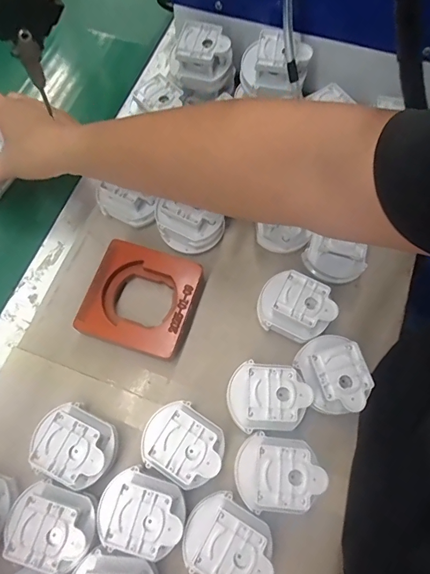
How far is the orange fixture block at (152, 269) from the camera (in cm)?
40.4
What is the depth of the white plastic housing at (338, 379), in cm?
36.5
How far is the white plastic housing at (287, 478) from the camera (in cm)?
33.5
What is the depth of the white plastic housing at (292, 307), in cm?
39.1
